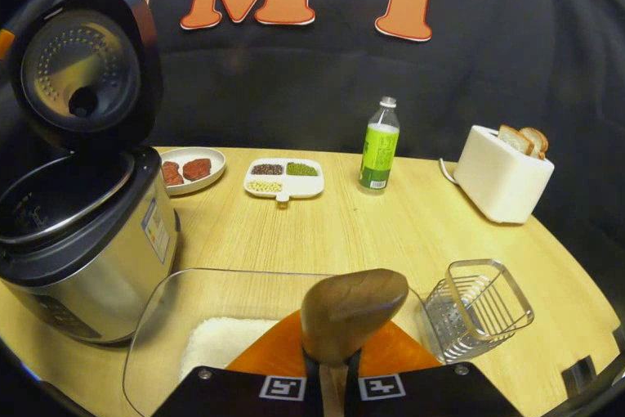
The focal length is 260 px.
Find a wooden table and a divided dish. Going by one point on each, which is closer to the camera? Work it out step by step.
Wooden table: at (377, 235), depth: about 39.2 cm
Divided dish: at (283, 179), depth: about 51.5 cm
Depths: 39.2 < 51.5
Answer: wooden table
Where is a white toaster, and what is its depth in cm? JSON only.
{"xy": [503, 173], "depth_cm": 39.9}
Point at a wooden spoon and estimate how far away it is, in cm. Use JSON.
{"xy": [354, 310], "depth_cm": 7.9}
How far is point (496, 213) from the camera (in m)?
0.420
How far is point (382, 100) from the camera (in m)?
0.438
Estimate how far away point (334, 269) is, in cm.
32.0
